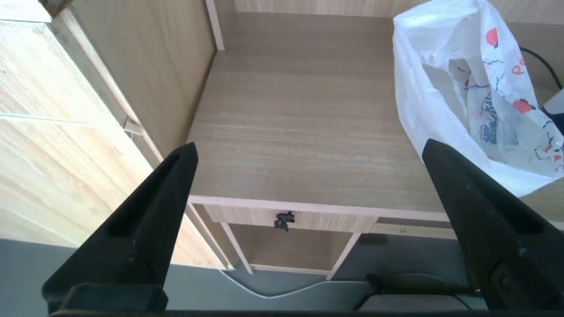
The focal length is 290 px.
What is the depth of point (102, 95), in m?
0.305
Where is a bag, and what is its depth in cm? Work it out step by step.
Pixel: (477, 97)
Edge pixels: (405, 133), (528, 72)
Size in the image = sqrt((528 - 405)**2 + (133 - 72)**2) = 137 px
Actual size ~ 22.5 cm
Distance = focal length * actual size / size in the image = 290 * 22.5 / 137 = 47.6 cm
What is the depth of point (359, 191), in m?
0.420
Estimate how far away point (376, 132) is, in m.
0.482
